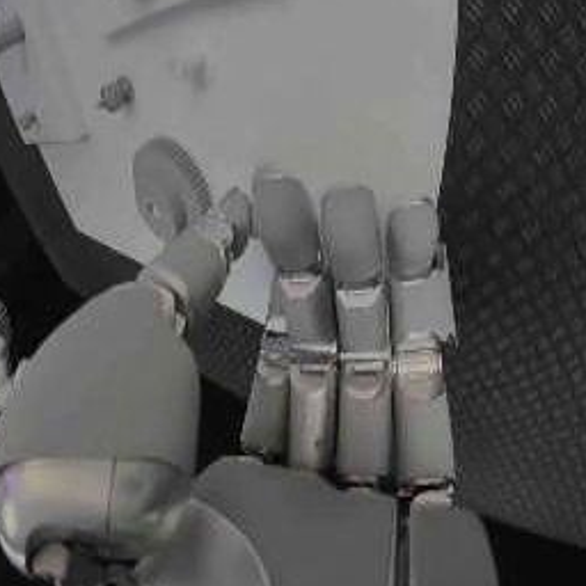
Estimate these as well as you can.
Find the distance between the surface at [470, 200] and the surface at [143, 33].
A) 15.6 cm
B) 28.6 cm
A)
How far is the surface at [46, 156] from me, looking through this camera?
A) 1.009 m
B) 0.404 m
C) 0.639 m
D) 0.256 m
D)
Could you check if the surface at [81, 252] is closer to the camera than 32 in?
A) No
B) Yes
B)
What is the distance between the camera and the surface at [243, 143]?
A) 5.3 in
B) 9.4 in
A)
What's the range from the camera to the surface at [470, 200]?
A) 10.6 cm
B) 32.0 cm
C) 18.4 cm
A)
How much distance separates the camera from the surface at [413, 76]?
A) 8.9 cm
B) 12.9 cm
A)
